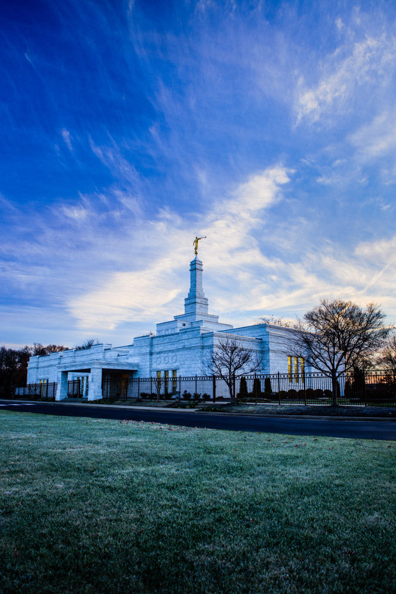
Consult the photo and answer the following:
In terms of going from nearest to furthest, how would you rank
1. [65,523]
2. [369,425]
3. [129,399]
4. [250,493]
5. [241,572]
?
[241,572], [65,523], [250,493], [369,425], [129,399]

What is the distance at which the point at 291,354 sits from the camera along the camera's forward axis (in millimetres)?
39875

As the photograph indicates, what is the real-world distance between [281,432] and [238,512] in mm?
7594

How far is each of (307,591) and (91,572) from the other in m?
1.50

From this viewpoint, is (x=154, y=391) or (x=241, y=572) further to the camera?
(x=154, y=391)

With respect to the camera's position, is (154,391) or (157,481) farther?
(154,391)

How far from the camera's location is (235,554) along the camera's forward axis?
117 inches

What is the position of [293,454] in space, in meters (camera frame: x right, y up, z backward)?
(1.69, -2.77, -6.75)

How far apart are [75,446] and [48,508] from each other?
11.9 feet

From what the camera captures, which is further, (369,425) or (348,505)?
(369,425)

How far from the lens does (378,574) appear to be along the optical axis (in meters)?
2.74

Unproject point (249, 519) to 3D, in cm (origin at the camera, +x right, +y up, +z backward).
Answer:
(49, -213, -367)

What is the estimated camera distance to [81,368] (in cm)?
3916

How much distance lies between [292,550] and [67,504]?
2.37 meters

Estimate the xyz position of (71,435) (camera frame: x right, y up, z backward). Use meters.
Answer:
(-3.06, -3.34, -9.27)

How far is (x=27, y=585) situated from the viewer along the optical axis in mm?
2578

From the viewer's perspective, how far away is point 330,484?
4.84 meters

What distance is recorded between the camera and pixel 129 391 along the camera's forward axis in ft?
136

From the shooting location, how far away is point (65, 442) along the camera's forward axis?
8008 mm

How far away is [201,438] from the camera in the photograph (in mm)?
8688

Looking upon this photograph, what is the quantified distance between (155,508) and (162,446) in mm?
3520

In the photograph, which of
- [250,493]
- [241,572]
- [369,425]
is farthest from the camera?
[369,425]

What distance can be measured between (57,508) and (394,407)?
60.4 ft
